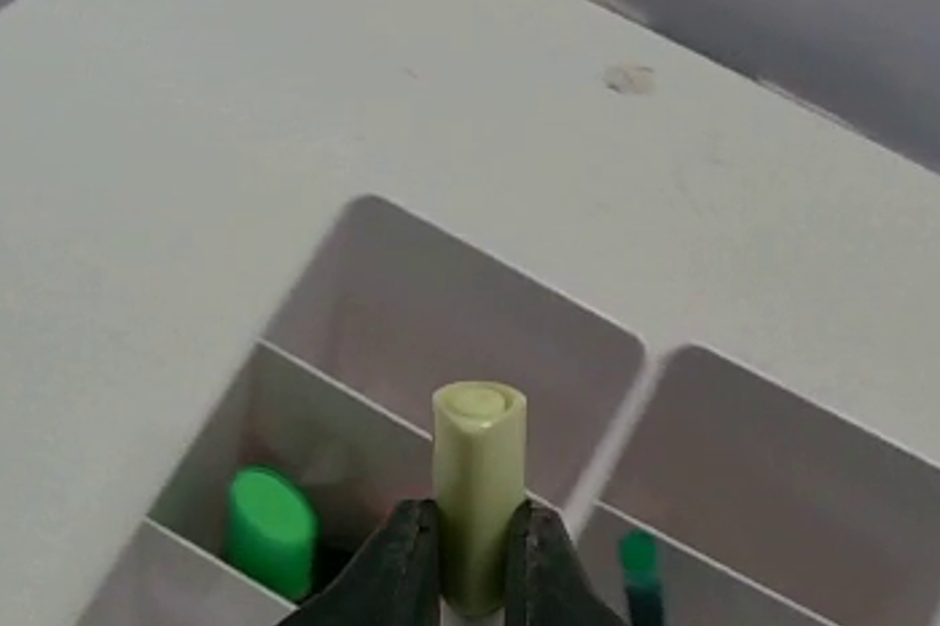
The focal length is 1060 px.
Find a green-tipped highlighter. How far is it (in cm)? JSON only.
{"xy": [272, 519], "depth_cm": 25.9}
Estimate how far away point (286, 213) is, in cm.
46.2
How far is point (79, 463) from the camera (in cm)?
37.3
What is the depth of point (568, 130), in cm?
53.8
